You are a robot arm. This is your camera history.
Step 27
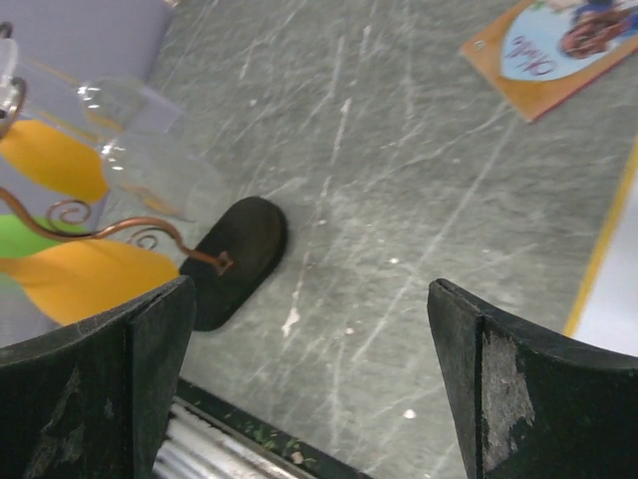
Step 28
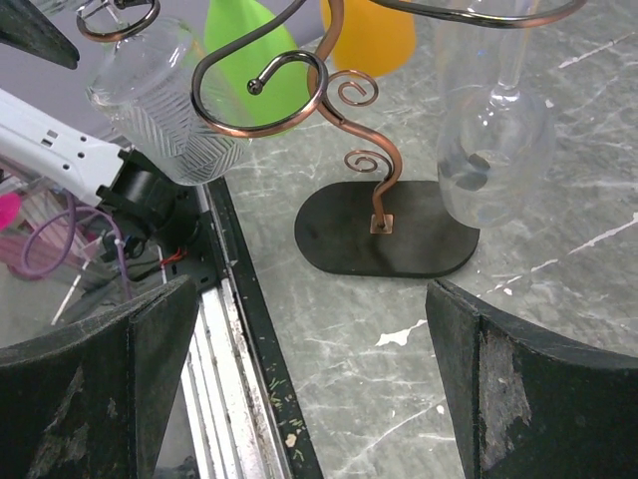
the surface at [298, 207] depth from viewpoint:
52.8 centimeters
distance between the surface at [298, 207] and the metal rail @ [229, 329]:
17.9 centimeters
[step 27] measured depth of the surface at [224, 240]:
55.9 centimeters
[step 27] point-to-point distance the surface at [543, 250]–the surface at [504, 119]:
14.9 centimeters
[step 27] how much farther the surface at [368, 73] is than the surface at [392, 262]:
8.5 centimeters
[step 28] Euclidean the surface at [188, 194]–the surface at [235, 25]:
33.6 centimeters
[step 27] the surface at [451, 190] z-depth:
43.0 centimeters
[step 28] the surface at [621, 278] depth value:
39.3 centimeters
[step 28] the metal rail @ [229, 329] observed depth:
47.6 centimeters
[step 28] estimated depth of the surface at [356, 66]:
35.6 centimeters
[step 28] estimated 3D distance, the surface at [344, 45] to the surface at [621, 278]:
35.6 centimeters
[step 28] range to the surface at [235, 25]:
27.6 centimeters
